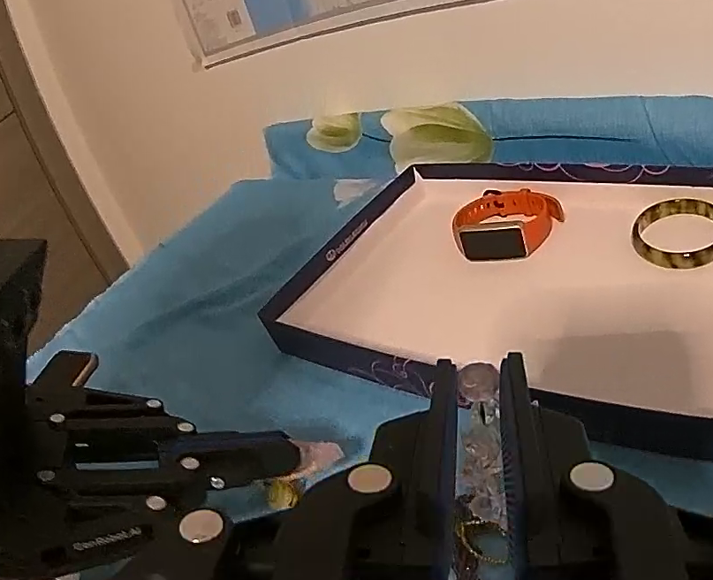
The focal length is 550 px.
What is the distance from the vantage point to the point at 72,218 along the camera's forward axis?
126.8cm

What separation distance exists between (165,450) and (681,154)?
1.220ft

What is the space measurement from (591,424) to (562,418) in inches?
5.02

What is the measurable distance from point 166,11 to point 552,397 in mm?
745

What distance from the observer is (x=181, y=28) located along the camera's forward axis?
2.246 feet

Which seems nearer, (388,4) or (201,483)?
(201,483)

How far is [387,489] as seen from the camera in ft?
0.26

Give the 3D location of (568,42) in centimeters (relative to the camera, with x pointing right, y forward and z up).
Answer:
(15.9, 36.6, 19.2)

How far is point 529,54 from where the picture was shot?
39.5cm

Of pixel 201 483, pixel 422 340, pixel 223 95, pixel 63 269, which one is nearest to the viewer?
pixel 201 483

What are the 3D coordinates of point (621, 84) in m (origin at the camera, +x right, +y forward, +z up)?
(0.199, 0.358, 0.158)

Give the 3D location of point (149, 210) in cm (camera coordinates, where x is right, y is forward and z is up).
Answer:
(-48.8, 119.2, 17.1)

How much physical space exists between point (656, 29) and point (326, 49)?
0.34 m

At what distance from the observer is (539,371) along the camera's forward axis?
25.3cm

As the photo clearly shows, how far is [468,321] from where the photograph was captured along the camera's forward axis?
303 millimetres

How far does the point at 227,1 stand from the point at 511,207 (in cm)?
46.0

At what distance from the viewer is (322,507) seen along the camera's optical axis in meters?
0.08

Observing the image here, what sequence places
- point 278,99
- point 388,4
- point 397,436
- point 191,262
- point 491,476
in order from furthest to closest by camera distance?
point 278,99 > point 191,262 > point 388,4 > point 491,476 > point 397,436

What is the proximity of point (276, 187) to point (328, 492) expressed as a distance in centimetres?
53.0

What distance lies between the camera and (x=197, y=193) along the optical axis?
96.0 centimetres

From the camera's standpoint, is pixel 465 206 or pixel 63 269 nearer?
pixel 465 206

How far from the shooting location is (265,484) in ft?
0.85

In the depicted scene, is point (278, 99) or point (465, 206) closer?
point (465, 206)
